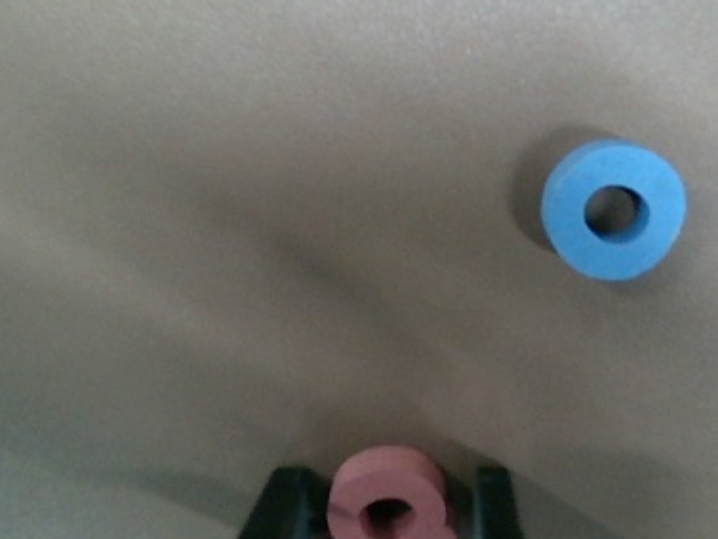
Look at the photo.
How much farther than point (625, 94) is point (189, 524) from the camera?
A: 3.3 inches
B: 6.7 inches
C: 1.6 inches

C

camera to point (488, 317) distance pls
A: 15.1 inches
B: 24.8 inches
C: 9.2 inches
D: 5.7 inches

D

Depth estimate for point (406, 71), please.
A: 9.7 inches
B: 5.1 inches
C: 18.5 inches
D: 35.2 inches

B

